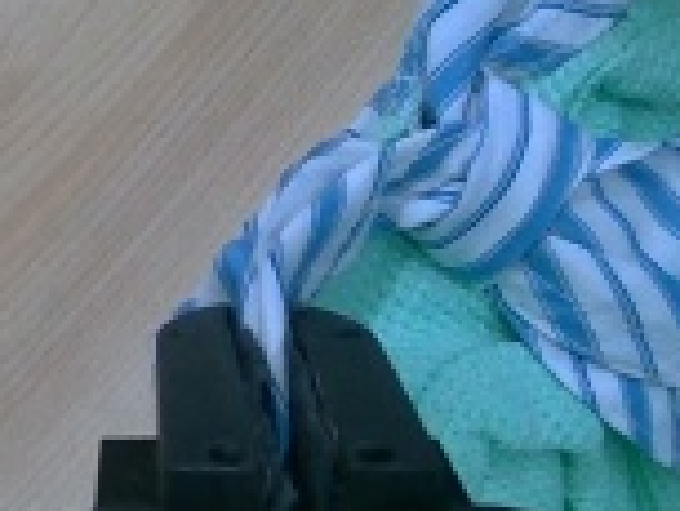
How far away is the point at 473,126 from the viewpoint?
0.120 meters

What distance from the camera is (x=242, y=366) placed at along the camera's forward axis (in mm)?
92

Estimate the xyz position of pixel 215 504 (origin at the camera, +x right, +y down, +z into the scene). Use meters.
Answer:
(-0.010, 0.020, 0.076)

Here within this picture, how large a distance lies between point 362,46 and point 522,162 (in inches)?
5.07

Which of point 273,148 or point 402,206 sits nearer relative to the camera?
point 402,206

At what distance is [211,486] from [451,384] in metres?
0.059

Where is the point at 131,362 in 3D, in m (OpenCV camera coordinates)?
(-0.046, 0.023, 0.206)

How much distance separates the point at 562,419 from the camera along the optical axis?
14.3 cm

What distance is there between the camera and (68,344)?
8.17 inches

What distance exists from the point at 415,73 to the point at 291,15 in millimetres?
139

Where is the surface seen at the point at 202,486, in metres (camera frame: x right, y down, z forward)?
(-0.011, 0.018, 0.076)

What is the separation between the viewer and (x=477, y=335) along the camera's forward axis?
13.2cm

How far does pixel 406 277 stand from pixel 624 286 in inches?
1.53

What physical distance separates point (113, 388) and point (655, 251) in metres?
0.111

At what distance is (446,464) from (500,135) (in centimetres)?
5.5

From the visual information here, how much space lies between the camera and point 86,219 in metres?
0.221

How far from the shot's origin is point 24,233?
218 mm

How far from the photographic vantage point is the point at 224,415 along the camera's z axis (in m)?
0.083

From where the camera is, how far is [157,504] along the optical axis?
0.077 meters
